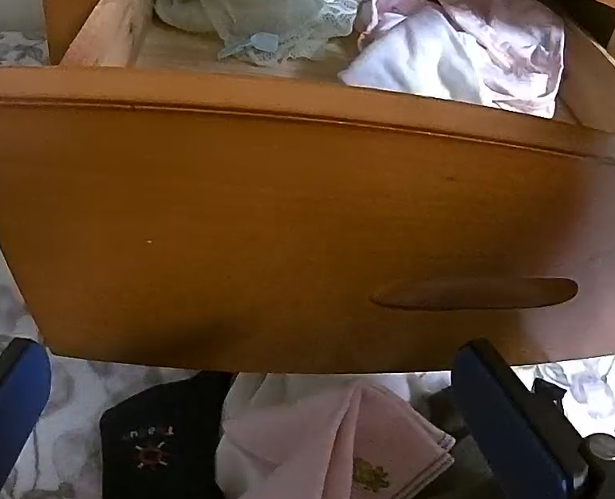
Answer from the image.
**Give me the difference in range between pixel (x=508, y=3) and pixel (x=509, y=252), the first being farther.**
18.9 cm

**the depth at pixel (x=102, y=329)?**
19.0 cm

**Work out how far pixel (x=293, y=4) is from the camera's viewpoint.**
29.5 cm

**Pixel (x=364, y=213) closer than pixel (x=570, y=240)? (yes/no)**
Yes

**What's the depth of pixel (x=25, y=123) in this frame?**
10.8 cm

